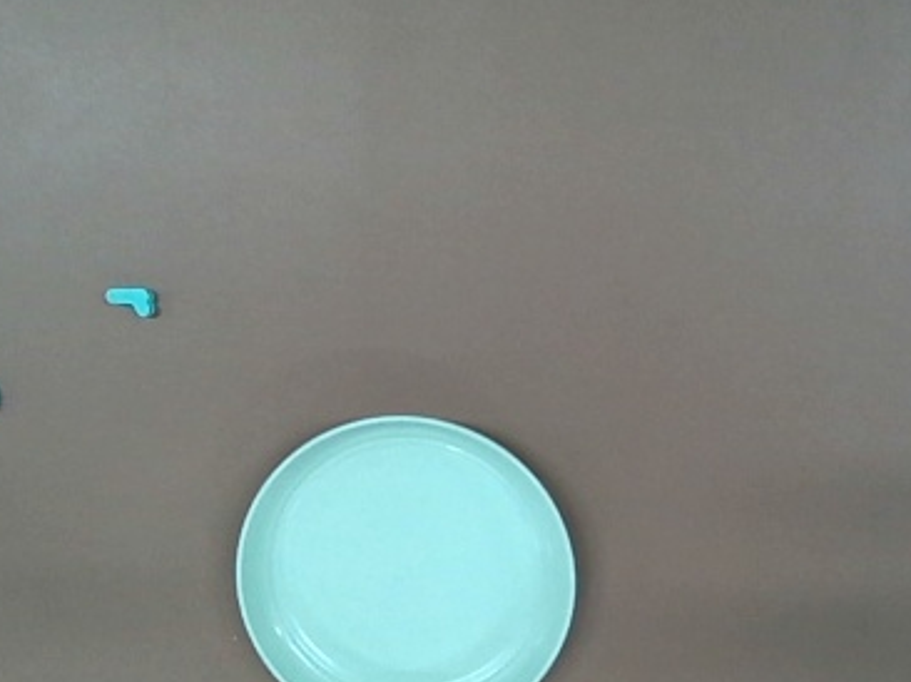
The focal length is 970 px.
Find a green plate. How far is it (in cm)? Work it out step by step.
Location: (406, 558)
Opposite edges: (237, 577), (573, 577)
Span in pixels = 573 - 237 = 336 px
Real span ~ 19.7 cm
Distance from the camera = focal length * real span / span in pixels = 970 * 19.7 / 336 = 56.9 cm
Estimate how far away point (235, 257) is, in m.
0.55
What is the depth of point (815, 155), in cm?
52.3
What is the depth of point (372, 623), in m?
0.59
